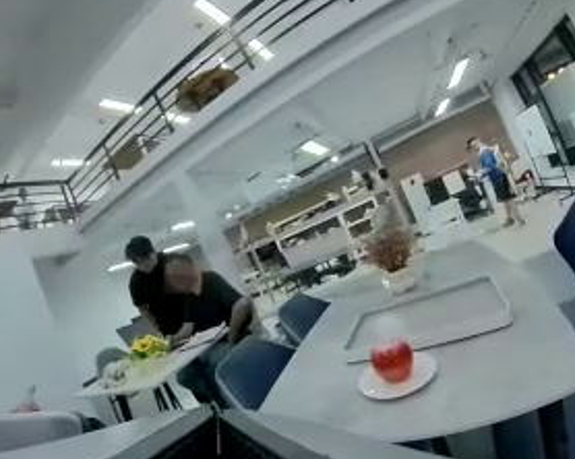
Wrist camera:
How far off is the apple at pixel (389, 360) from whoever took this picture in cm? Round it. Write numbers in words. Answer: fifty-five centimetres
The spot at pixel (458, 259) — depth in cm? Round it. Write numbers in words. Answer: one hundred twenty-one centimetres
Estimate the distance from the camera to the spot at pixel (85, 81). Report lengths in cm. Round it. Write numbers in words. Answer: four hundred seven centimetres
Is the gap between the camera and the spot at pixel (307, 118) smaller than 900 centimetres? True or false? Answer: true
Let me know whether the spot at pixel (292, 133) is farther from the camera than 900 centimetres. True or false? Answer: false
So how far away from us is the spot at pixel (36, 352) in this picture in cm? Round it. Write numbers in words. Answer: two hundred five centimetres
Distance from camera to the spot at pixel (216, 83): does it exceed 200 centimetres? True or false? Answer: true
